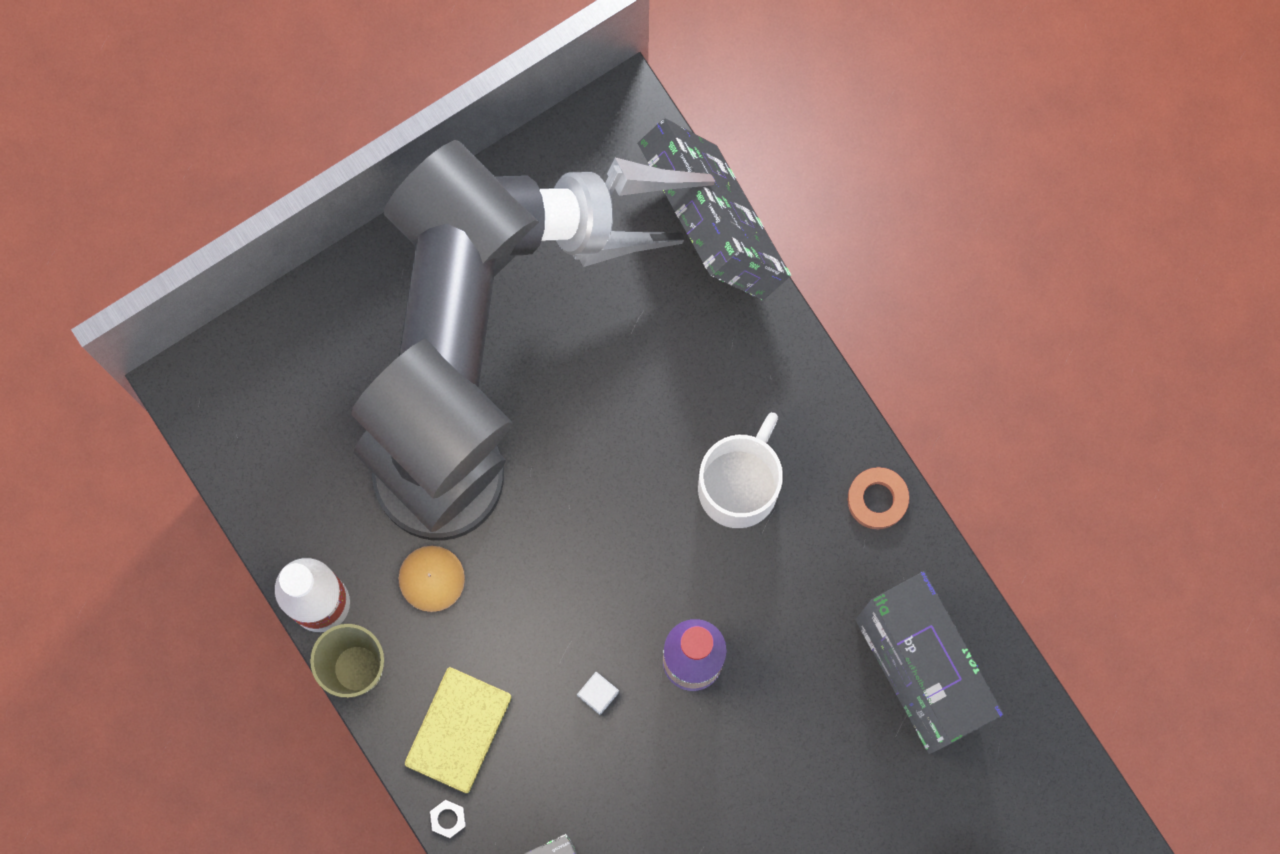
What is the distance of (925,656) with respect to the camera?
293.4 cm

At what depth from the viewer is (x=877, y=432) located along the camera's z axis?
3.19 m

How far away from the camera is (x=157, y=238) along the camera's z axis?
4091 mm

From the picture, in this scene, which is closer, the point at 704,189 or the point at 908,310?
the point at 704,189

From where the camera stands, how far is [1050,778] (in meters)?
3.14

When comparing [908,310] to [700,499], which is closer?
[700,499]

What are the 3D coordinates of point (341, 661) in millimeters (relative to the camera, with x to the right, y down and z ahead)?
(-300, 235, 3149)

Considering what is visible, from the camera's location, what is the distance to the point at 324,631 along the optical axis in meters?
3.15

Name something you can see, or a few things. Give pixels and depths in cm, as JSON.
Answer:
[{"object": "box", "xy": [927, 663], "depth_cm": 293.3}]

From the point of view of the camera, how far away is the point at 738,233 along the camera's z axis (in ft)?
10.06

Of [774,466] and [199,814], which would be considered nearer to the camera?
[774,466]

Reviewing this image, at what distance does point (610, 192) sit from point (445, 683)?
1.700 feet

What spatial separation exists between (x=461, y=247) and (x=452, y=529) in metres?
0.35

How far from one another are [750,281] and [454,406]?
394 millimetres

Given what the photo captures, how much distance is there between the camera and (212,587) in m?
4.02

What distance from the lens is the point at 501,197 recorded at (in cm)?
294.5

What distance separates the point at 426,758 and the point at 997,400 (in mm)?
1219

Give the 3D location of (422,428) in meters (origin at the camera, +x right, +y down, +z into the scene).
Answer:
(-0.196, 0.001, 2.825)
